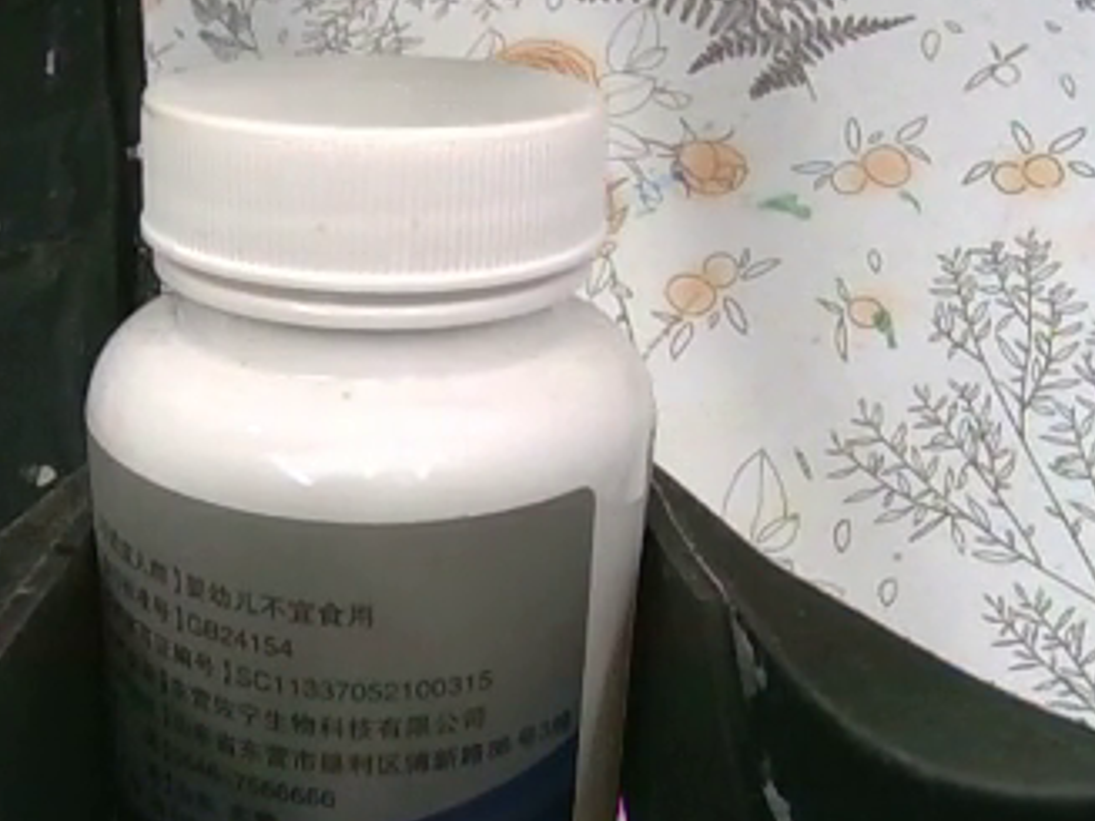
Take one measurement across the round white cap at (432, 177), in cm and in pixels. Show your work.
True span ≈ 3.6 cm
Endpoints: (145, 177), (604, 177)
Span in pixels = 604 - 145 = 459 px
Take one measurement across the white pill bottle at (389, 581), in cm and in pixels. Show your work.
True span ≈ 4.4 cm
Endpoints: (105, 581), (634, 581)
Span in pixels = 634 - 105 = 529 px
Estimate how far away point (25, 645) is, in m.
0.097
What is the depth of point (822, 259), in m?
0.326
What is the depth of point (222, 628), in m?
0.102
